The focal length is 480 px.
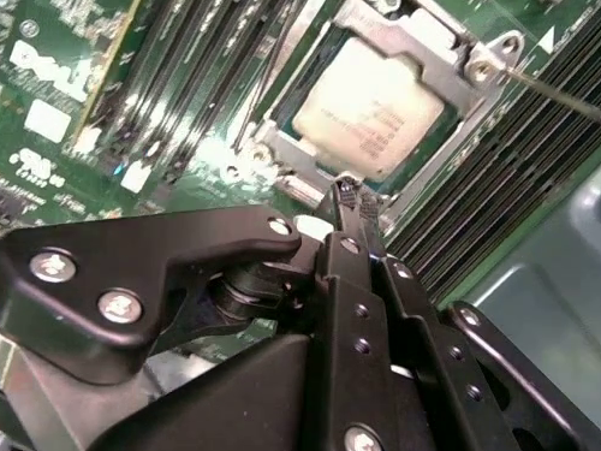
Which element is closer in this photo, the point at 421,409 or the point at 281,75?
the point at 421,409

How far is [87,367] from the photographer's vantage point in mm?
68

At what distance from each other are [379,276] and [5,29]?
148 mm

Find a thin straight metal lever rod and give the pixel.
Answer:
[582,104]

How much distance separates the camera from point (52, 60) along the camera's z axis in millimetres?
166

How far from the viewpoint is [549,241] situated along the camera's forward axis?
0.624ft

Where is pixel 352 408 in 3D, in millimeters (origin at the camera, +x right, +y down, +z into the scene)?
(8, 27, 69)

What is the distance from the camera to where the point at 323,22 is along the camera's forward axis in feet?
0.520

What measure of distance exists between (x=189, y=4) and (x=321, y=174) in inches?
2.87

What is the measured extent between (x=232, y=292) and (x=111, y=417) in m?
0.048

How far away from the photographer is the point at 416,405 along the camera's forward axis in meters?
0.087

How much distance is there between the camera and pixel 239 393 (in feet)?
0.233

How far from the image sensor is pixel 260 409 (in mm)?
70

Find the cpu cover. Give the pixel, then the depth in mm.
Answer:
(439,49), 158 mm

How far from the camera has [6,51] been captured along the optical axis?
6.47 inches

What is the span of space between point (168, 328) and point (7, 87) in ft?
0.414

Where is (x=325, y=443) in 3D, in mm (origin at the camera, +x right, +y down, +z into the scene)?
(3, 29, 62)

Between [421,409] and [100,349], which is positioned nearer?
[100,349]
